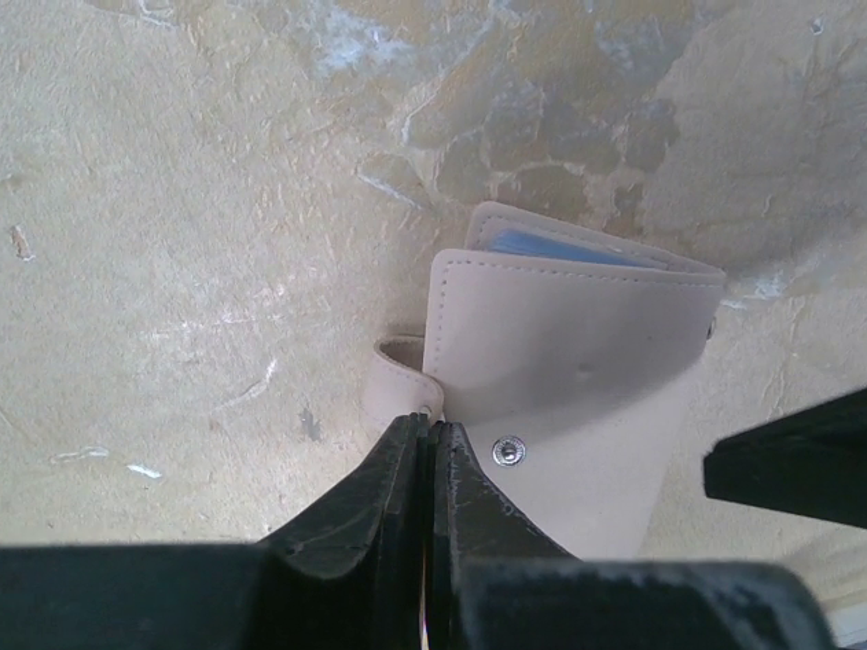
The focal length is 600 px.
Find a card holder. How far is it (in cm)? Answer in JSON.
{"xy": [572, 345], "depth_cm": 15.7}
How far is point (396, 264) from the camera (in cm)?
17.0
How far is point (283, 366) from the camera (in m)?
0.176
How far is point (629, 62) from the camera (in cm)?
15.9
